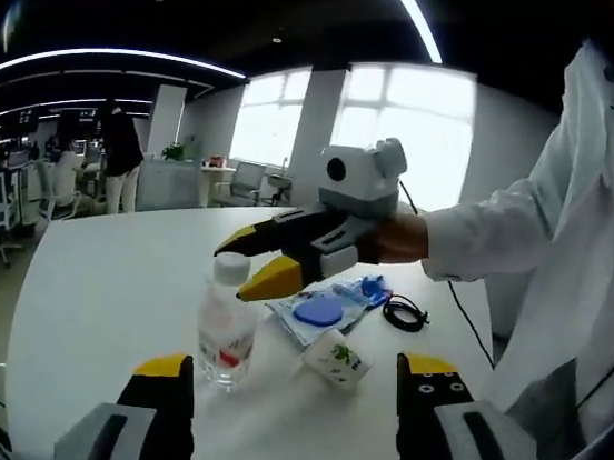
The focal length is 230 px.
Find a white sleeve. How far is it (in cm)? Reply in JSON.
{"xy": [489, 250], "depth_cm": 19.9}
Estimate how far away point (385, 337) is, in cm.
42.0
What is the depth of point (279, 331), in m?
0.382
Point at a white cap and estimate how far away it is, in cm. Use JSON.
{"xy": [233, 267], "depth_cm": 19.1}
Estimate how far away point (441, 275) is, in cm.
23.9
